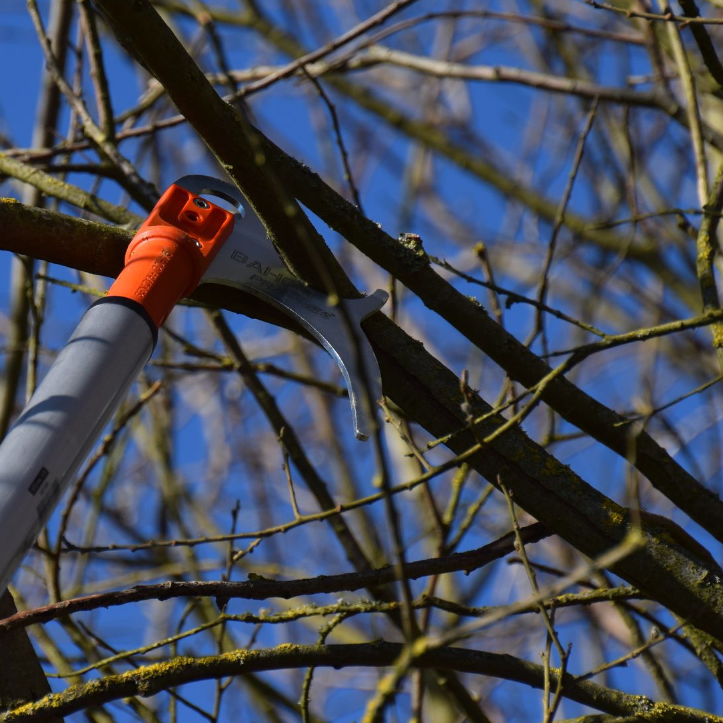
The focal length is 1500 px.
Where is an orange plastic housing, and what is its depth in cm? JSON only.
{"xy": [172, 251], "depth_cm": 87.5}
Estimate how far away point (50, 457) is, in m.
0.794
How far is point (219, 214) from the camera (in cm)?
89.7
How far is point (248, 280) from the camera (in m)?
0.902
